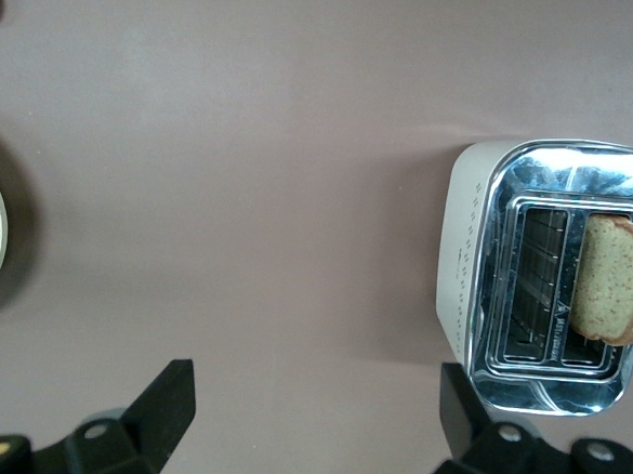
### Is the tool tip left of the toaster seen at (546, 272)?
yep

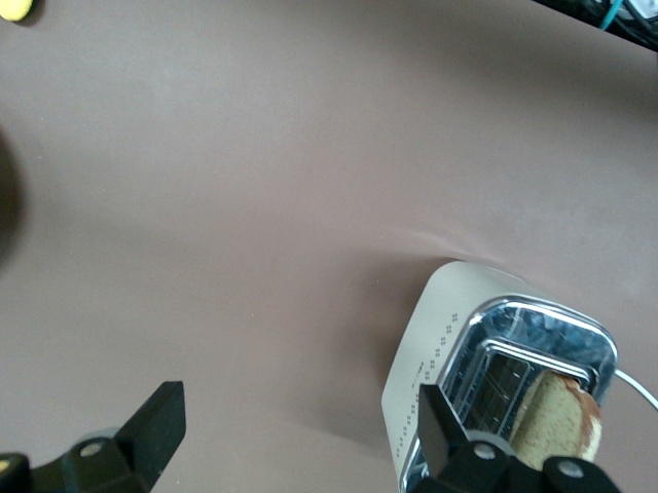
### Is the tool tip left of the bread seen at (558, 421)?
yep

